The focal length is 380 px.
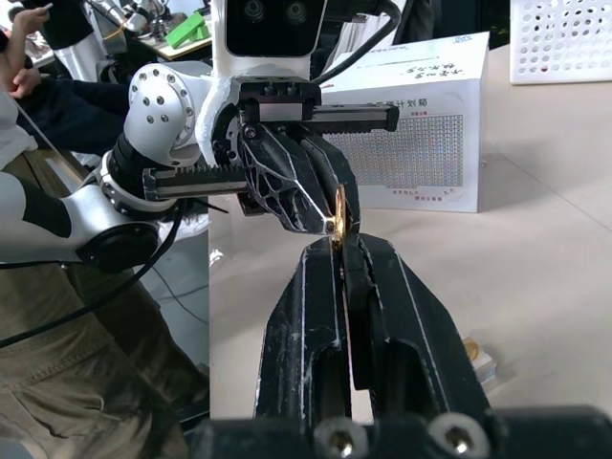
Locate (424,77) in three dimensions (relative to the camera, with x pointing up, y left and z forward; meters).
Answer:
(0.136, -0.111, 0.337)

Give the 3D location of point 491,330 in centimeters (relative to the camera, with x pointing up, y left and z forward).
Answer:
(-8.0, -14.9, 29.1)

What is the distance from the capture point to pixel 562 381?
253mm

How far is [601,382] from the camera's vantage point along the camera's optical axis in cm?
24.7

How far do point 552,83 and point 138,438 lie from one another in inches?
34.44

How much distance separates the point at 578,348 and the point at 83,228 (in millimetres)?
394

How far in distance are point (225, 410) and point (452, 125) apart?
12.33 inches

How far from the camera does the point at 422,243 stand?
0.38 meters

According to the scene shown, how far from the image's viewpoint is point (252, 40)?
6.72 inches

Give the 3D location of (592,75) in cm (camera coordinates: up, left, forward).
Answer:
(21.0, -39.7, 50.5)

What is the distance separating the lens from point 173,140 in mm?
267

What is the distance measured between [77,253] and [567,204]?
47.0 cm

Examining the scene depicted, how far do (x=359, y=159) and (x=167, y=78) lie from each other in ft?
0.74

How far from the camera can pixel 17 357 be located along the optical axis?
1.691ft

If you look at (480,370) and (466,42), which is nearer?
(480,370)

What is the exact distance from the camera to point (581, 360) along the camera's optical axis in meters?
0.26

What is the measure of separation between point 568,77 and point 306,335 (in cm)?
63.9

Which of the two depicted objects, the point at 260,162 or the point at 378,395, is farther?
the point at 260,162

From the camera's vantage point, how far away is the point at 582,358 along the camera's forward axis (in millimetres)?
261

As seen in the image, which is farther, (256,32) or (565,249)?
(565,249)

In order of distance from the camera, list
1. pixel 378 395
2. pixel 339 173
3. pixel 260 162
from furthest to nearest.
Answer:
pixel 260 162
pixel 339 173
pixel 378 395

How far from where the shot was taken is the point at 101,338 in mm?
616

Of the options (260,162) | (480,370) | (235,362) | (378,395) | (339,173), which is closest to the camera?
(378,395)
